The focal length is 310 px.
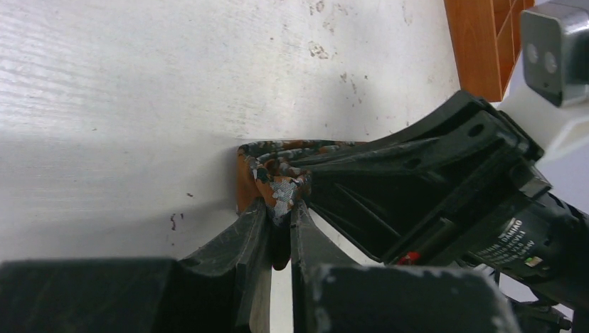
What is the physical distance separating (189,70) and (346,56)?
0.140 meters

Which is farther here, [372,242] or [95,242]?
[372,242]

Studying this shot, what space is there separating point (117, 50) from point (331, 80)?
15.2cm

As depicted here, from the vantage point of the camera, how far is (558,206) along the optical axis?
170 mm

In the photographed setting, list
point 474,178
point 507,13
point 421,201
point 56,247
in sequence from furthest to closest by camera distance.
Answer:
point 507,13 > point 421,201 > point 474,178 > point 56,247

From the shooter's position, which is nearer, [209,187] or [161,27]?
[161,27]

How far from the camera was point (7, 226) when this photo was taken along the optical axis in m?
0.113

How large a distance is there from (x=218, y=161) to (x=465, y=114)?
14.0 centimetres

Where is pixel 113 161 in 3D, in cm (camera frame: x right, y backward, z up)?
(-8.2, -13.7, 0.2)

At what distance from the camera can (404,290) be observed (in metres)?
0.031

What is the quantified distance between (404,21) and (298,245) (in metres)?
0.306

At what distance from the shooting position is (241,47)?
0.592 ft

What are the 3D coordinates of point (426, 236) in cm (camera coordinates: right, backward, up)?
(7.1, -16.6, -3.8)

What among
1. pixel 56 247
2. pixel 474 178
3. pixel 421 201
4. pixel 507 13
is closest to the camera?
pixel 56 247

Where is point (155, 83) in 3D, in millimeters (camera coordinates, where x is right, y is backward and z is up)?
(-67, -148, 40)

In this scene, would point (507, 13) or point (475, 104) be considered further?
point (507, 13)

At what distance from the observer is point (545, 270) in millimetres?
170

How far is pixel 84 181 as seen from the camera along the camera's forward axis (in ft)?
0.426

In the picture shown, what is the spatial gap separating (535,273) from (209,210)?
0.618 ft

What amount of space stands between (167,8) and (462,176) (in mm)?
165

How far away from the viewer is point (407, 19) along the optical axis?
0.320 metres

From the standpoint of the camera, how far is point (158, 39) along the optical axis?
14.7 centimetres

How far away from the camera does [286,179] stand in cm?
13.0
